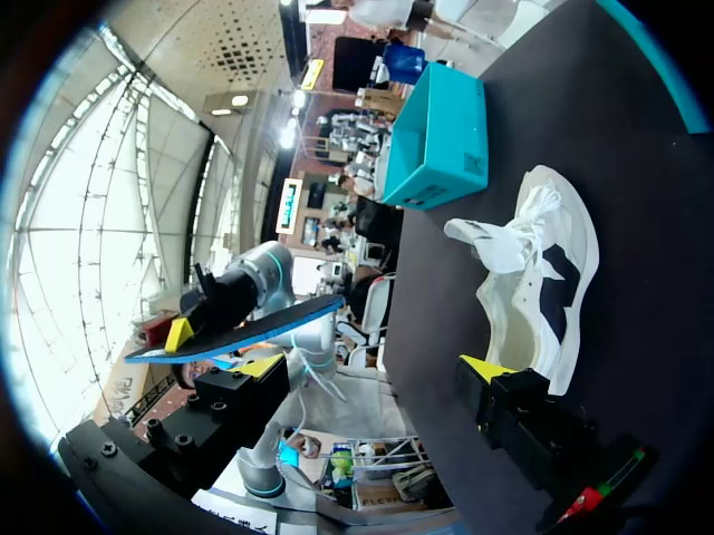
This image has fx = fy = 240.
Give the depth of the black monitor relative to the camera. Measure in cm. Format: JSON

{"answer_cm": 663.7}

